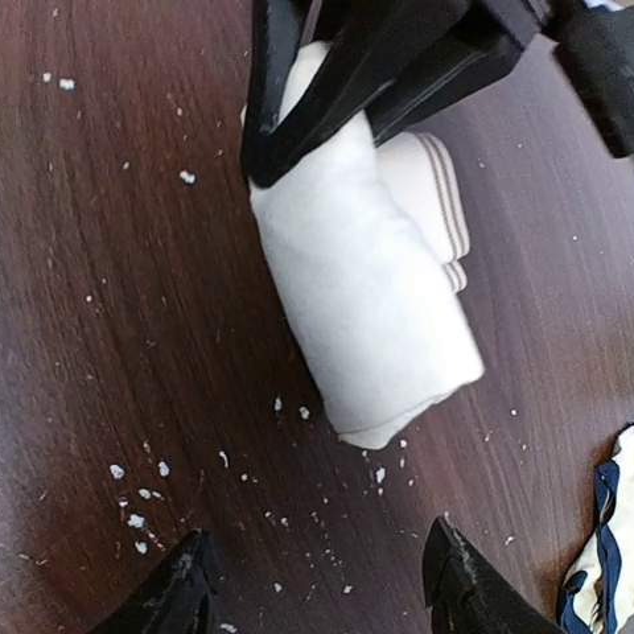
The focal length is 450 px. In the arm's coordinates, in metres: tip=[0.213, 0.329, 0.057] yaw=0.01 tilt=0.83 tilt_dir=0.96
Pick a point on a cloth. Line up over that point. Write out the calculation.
Cloth: at (378, 322)
Where the gripper would land: (251, 521)
Error right in the image ≈ 0.016 m
Error up in the image ≈ 0.055 m
Image right, in the arm's axes = (cos(yaw), sin(yaw)) = (cos(0.01), sin(0.01)) = (1.000, 0.010)
Image up, in the arm's axes = (-sin(yaw), cos(yaw)) = (-0.010, 1.000)
Move = error right * image right + error up * image up = 0.016 * (1.000, 0.010) + 0.055 * (-0.010, 1.000) = (0.015, 0.055) m
Target = tip + move = (0.213, 0.329) + (0.015, 0.055) = (0.228, 0.384) m
Distance to move = sqrt(0.015^2 + 0.055^2) = 0.057 m
Lined up before moving (within 0.02 m)? 0.057 >= 0.02, so no
